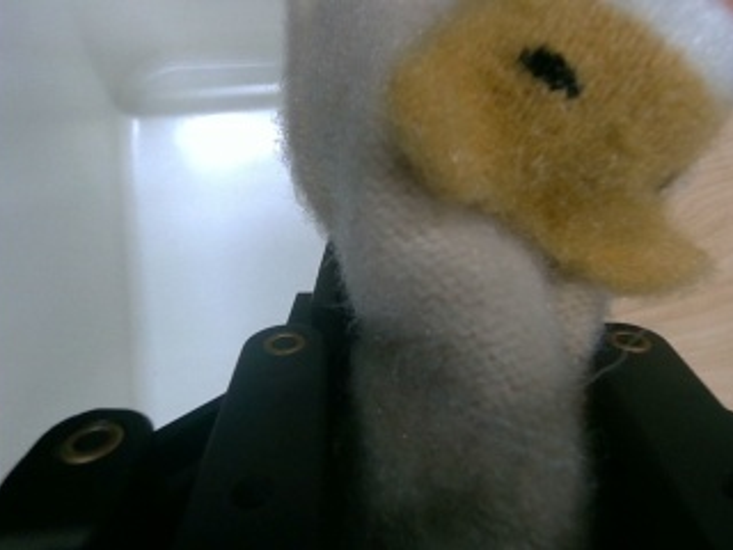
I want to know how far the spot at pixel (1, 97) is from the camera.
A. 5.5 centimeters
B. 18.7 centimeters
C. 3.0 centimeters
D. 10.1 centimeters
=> B
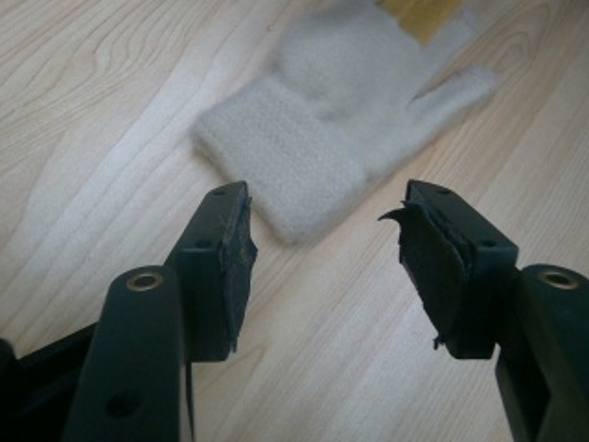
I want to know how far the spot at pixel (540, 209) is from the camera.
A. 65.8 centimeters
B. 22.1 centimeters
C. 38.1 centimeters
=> B
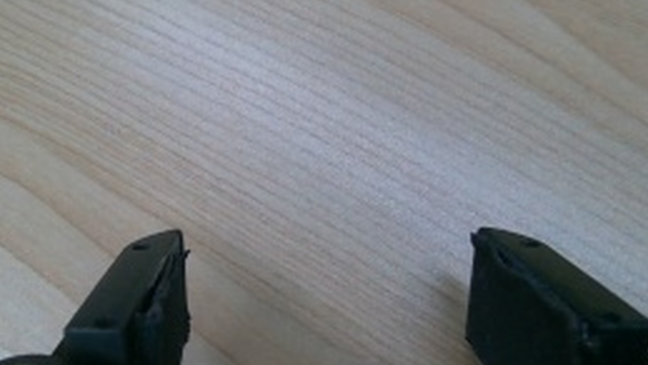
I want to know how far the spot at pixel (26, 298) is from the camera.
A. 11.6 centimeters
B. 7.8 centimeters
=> A
